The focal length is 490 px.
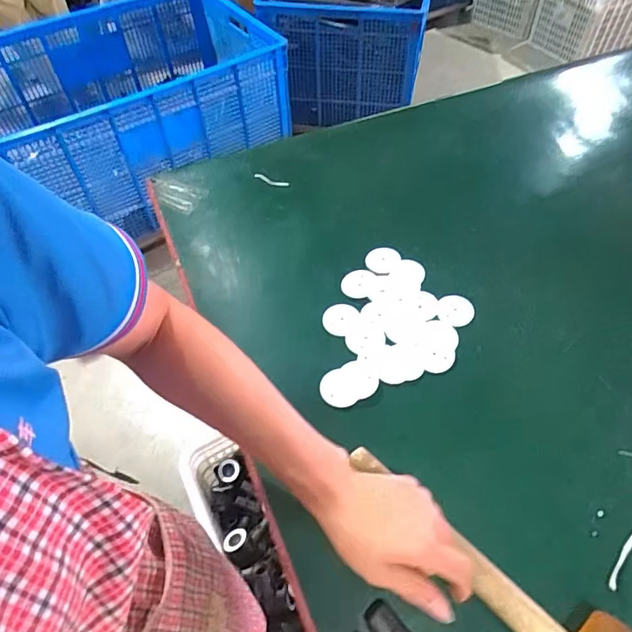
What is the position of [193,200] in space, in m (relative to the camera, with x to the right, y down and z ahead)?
(-0.188, -0.177, 0.753)

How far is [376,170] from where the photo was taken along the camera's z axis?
2.689ft

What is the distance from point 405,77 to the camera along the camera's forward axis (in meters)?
2.27

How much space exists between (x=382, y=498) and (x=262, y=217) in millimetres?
498

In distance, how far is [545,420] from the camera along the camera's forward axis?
1.770 feet

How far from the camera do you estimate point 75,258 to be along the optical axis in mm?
281

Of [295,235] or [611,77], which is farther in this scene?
[611,77]

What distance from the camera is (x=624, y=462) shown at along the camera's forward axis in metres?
0.51

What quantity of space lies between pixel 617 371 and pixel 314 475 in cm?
41.4

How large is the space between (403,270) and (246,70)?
1.21 meters

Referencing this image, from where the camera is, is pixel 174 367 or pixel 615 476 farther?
pixel 615 476

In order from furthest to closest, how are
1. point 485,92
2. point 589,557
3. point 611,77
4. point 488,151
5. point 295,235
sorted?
point 611,77 > point 485,92 > point 488,151 > point 295,235 > point 589,557

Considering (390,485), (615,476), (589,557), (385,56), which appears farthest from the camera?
(385,56)

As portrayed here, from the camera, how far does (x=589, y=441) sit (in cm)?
52.3

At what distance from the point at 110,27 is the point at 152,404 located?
151.8 cm

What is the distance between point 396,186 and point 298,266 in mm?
244

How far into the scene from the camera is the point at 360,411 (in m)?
0.55

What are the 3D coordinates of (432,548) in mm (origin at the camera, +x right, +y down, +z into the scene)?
(86, 171, 360)

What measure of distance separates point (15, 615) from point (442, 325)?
0.50m

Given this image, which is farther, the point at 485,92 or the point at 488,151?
the point at 485,92

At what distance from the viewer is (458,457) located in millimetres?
526

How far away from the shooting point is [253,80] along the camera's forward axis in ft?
5.26

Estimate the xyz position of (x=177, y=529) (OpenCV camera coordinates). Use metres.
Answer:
(-0.136, 0.211, 0.489)
